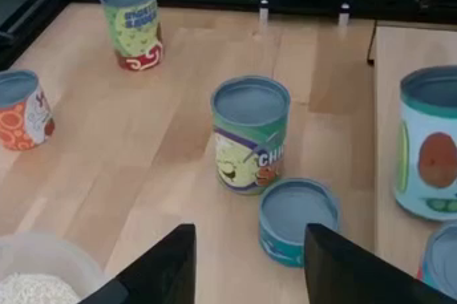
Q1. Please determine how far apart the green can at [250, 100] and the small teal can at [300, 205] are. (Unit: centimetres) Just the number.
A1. 9.5

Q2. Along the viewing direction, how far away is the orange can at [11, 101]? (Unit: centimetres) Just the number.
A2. 43.0

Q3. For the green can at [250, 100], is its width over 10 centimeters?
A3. nope

